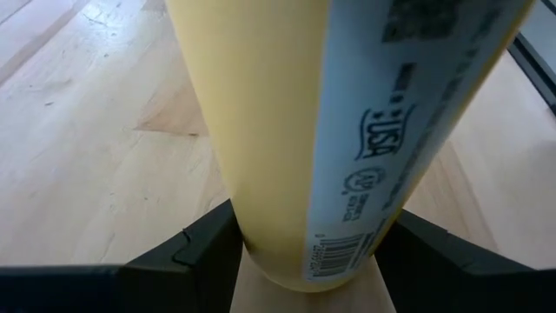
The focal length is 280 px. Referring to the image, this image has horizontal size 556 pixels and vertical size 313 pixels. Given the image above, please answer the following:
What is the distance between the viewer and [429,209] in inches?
4.75

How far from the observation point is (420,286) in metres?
0.072

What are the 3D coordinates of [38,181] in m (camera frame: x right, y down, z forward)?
(-0.107, 0.010, 0.123)

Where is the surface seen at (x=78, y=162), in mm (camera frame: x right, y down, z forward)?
(-94, 1, 130)

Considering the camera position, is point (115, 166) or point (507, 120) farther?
point (507, 120)

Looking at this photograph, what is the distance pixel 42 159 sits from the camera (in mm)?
130

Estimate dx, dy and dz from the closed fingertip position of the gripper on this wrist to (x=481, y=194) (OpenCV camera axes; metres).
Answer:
(0.081, -0.003, 0.017)

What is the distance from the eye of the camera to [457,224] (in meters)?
0.117

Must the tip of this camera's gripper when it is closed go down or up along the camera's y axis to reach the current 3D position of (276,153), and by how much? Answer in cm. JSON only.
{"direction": "up", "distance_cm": 2.0}

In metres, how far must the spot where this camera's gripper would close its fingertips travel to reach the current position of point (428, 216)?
0.054

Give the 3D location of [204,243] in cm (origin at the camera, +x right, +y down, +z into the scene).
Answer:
(-1.9, 2.1, 6.8)

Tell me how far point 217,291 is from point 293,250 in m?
0.023

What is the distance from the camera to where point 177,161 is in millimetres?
132

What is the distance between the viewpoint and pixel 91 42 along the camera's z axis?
0.190 m

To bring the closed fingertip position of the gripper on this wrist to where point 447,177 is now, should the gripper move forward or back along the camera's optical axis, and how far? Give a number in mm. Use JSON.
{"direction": "forward", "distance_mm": 22}

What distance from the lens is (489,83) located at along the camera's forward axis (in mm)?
176

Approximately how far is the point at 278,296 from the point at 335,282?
0.022 m

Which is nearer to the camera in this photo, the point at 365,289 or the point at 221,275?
the point at 221,275

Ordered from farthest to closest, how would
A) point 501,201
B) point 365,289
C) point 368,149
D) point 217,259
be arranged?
point 501,201, point 365,289, point 217,259, point 368,149

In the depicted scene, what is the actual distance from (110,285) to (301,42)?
0.039 m

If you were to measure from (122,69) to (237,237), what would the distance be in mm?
142

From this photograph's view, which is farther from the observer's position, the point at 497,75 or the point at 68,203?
the point at 497,75

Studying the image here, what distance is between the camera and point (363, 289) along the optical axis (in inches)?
4.00

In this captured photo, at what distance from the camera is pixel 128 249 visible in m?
0.107

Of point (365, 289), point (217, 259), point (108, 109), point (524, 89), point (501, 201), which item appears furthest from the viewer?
point (524, 89)

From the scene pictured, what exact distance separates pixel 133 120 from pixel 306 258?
0.394 ft

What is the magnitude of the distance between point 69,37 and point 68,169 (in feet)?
0.394
